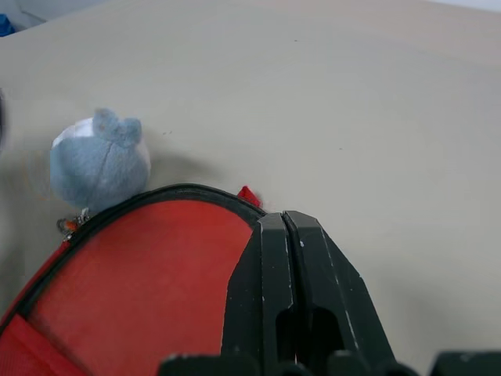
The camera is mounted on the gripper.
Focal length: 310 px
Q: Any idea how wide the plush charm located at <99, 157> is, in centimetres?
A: It's about 7.7 centimetres across.
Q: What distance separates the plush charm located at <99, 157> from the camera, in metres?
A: 0.224 metres.
